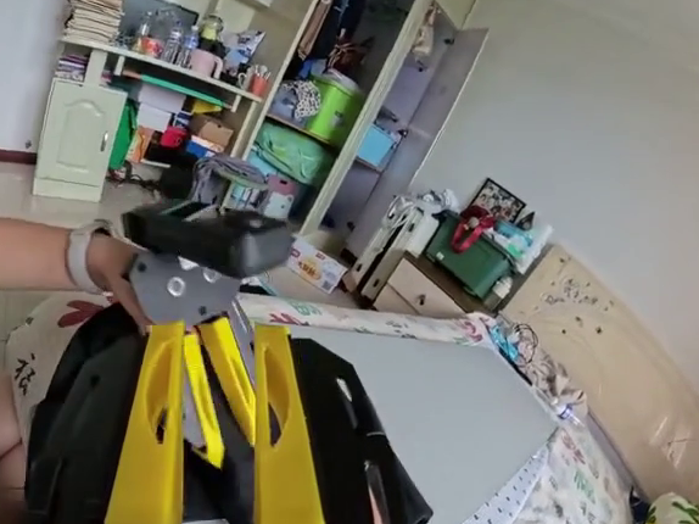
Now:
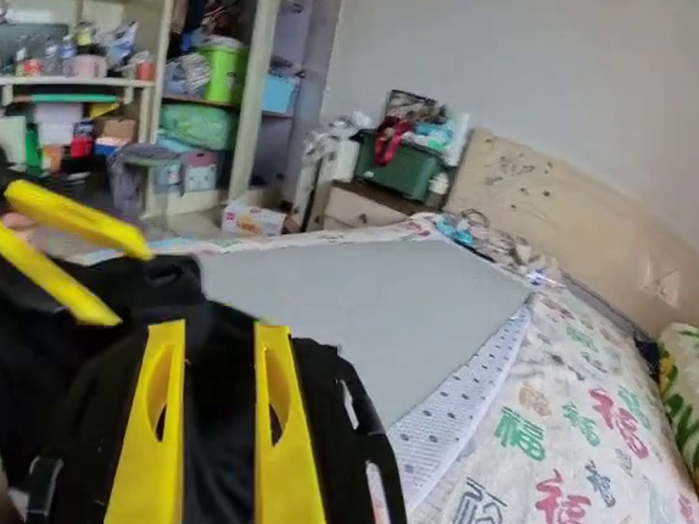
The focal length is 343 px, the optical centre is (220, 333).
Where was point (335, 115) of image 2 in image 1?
[427, 187]
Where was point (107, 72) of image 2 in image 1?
[221, 75]
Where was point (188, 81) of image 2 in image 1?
[296, 107]
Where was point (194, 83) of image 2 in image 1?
[301, 111]
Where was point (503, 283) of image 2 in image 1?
[534, 411]
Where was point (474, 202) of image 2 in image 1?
[529, 317]
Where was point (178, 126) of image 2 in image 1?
[272, 148]
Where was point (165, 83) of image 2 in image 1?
[273, 102]
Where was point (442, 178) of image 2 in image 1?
[507, 282]
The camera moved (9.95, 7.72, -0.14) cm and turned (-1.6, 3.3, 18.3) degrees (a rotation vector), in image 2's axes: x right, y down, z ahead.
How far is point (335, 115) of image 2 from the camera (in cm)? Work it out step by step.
Match in image 1: (427, 187)
Lens distortion: too large to triangulate
Depth by eye ≈ 223.5 cm
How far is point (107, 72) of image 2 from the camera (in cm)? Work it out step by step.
Match in image 1: (221, 75)
Lens distortion: too large to triangulate
Depth by eye ≈ 174.4 cm
